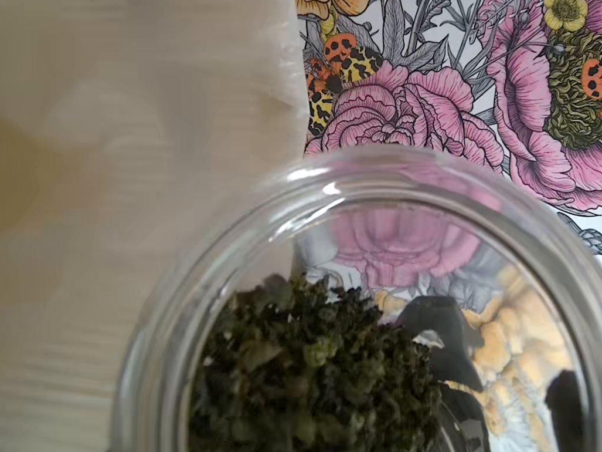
Q: I want to know how far the spot at pixel (594, 17) is from the camera. (in centimeters) Write numbers in words.
A: forty-five centimetres
Q: Does the camera see the spot at pixel (492, 6) at a greater distance than the spot at pixel (300, 110)? Yes or no?
A: yes
Q: Which object has the greater depth, the spot at pixel (288, 48) or the spot at pixel (538, 84)?
A: the spot at pixel (538, 84)
Q: Does the spot at pixel (410, 34) sit beyond the 40 centimetres mark from the camera? Yes or no?
A: yes
